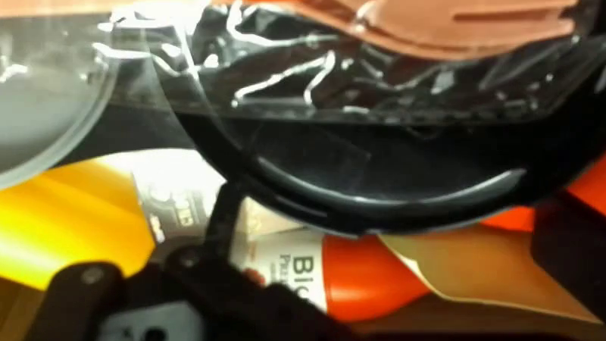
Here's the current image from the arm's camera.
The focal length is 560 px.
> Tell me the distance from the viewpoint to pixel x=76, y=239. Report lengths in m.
0.184 meters
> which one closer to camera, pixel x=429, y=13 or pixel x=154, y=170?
pixel x=429, y=13
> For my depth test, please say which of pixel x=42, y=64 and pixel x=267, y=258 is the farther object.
pixel x=267, y=258
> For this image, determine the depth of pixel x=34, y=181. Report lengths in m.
0.182 meters
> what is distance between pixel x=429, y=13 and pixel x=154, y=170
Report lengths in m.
0.102 meters
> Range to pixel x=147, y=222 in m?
0.192 meters
